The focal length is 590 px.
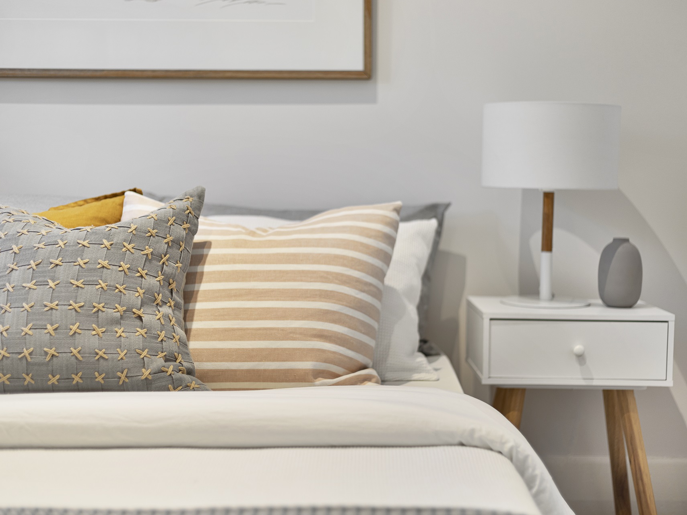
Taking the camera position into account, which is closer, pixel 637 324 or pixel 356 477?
pixel 356 477

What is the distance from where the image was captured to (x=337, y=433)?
0.81 metres

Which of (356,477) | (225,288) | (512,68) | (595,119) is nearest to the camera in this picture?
(356,477)

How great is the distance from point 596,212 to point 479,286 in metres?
0.45

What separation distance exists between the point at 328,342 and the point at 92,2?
1.43 m

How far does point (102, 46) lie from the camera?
1.92m

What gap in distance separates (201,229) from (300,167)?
25.4 inches

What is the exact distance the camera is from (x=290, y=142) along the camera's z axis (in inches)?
77.1

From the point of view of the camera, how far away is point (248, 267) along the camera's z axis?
51.1 inches

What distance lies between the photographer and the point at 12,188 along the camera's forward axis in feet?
6.61

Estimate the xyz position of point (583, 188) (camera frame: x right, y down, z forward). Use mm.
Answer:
(648, -187, 1579)

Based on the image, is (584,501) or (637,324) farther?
(584,501)

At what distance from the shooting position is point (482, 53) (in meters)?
1.90

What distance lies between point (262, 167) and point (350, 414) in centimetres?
129

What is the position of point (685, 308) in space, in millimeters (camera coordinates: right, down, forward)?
(1131, 169, 1929)

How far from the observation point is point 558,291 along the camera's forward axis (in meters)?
1.96

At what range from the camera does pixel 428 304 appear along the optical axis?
6.27ft

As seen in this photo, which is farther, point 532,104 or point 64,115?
point 64,115

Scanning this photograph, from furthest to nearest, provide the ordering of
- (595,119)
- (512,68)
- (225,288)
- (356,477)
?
(512,68)
(595,119)
(225,288)
(356,477)

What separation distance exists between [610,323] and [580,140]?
51cm

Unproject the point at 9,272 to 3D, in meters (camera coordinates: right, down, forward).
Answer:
(-0.63, 0.03, 1.13)

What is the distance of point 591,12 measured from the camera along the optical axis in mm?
1876

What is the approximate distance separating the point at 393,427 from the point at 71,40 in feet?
5.70
